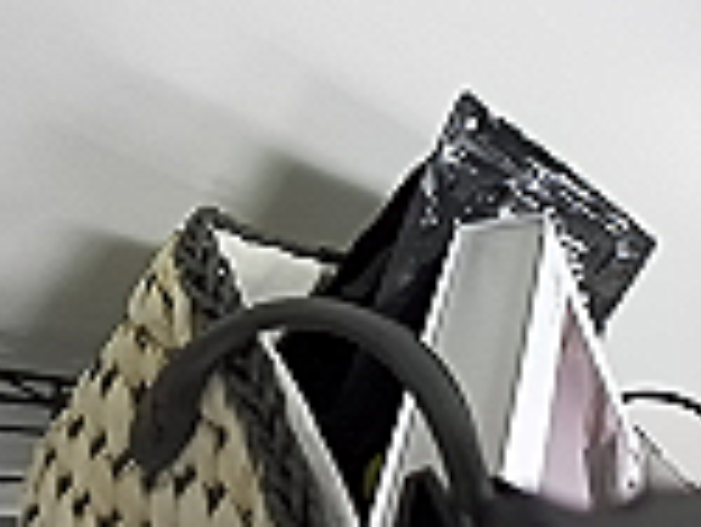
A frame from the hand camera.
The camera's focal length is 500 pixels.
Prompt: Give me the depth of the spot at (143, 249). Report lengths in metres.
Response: 0.330 metres

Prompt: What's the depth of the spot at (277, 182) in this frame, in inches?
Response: 13.5 inches

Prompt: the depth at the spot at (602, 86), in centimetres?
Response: 38.8 centimetres

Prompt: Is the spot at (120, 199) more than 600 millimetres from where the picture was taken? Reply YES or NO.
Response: NO

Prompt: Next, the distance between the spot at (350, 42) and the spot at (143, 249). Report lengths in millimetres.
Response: 186 millimetres

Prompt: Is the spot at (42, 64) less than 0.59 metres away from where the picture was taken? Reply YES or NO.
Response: YES

